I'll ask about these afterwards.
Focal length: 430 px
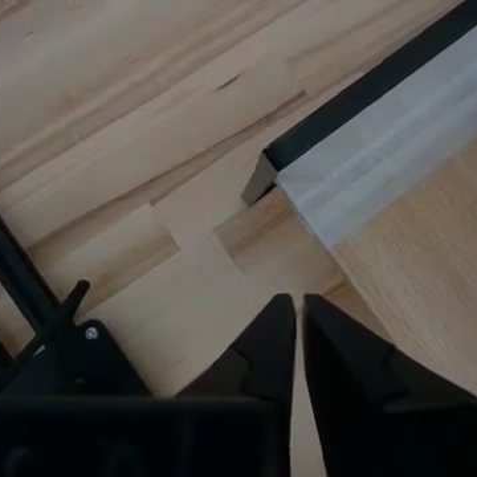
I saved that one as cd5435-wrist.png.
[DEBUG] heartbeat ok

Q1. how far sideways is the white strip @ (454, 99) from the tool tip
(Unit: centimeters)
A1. 8.6 to the right

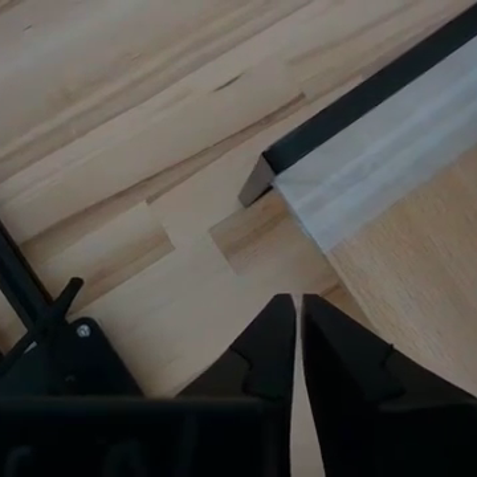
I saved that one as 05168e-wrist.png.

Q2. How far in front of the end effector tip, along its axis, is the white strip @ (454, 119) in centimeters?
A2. 12.4

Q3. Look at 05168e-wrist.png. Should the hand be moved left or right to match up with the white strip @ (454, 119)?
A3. right

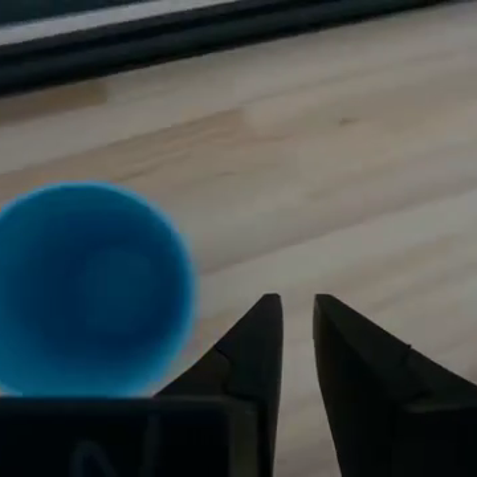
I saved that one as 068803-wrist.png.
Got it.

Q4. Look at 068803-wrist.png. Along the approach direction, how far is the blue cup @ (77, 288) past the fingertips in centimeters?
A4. 11.4

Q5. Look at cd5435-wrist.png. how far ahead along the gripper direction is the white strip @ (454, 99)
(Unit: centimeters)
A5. 12.6

